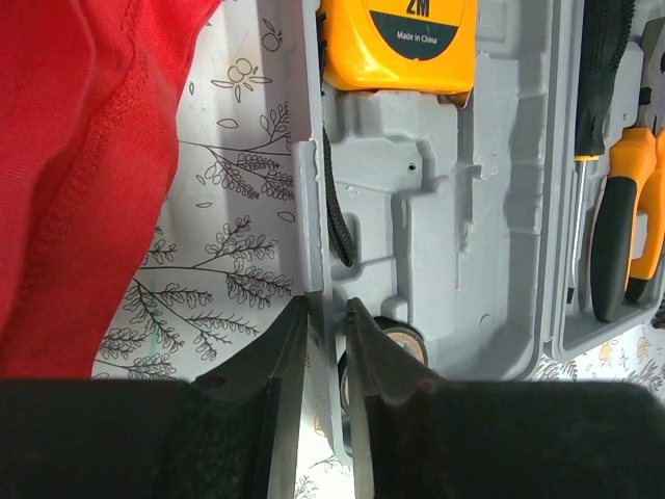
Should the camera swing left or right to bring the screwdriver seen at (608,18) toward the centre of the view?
right

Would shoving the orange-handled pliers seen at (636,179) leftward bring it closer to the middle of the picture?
yes

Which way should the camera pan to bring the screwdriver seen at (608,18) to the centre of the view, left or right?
right

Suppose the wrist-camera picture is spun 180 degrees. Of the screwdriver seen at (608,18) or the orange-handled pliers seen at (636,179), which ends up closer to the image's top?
the orange-handled pliers

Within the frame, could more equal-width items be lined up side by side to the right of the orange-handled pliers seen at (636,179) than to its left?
no

